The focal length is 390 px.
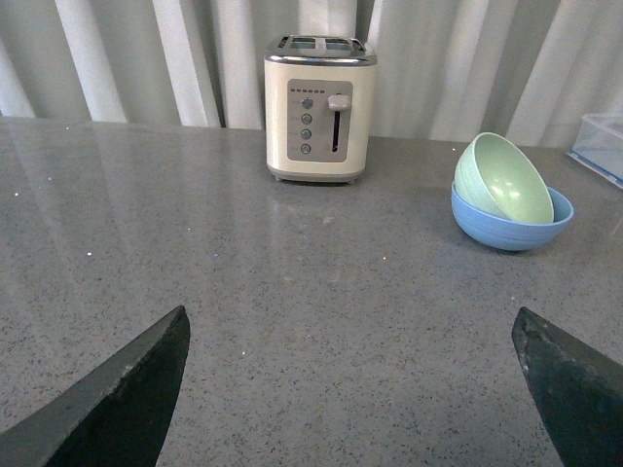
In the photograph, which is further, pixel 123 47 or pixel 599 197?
pixel 123 47

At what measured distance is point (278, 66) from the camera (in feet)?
1.595

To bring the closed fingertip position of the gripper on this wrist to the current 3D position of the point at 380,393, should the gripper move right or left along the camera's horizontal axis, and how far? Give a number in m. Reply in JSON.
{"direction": "right", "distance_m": 0.042}

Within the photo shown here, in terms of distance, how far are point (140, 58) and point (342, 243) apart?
575 millimetres

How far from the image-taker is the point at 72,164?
0.629m

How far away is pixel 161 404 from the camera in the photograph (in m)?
0.085

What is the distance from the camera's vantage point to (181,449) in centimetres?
24.5

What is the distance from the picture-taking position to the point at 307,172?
1.840 feet

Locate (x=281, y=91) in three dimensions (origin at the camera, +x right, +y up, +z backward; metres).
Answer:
(-0.038, 0.191, -0.502)

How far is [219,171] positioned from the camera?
0.627 metres

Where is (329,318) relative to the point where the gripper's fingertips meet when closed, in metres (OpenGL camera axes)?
(0.008, -0.050, -0.248)

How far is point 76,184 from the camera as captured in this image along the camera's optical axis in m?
0.569

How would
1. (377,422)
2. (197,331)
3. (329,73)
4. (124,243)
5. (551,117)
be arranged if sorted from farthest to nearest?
(551,117), (329,73), (124,243), (197,331), (377,422)

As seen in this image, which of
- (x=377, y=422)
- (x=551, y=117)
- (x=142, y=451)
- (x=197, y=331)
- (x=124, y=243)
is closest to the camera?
(x=142, y=451)

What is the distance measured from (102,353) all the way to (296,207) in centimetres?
29.7

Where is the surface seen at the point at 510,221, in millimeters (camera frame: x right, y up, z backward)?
(216, 19, -418)

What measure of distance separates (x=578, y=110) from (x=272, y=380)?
786 mm

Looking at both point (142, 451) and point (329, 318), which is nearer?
point (142, 451)

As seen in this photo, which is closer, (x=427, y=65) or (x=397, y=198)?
(x=397, y=198)

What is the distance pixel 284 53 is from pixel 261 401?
0.410 m

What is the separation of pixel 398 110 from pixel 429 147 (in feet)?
0.313

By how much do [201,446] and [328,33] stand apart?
664 millimetres

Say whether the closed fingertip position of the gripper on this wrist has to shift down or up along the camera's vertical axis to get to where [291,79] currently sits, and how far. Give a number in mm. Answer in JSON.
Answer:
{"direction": "up", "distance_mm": 225}

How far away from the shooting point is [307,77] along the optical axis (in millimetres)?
490

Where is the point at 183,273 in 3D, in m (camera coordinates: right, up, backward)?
(-0.131, -0.036, -0.399)

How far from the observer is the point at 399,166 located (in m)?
0.672

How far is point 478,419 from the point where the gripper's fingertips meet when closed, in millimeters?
225
